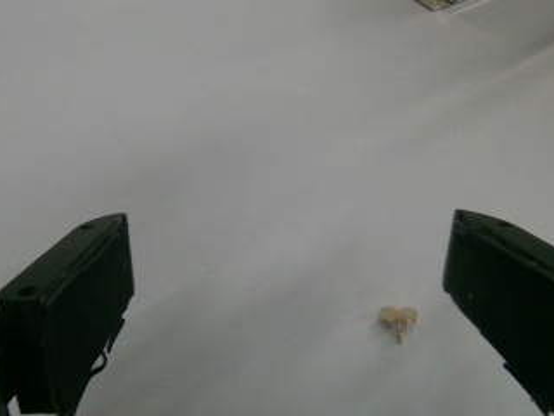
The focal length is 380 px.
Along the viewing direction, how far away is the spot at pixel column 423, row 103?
7.9 in
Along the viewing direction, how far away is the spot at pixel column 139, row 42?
8.0 in
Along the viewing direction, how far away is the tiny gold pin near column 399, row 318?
5.2 in
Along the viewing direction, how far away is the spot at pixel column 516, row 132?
7.6 in
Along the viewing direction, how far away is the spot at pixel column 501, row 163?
7.1 in
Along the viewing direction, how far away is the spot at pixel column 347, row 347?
4.9 in
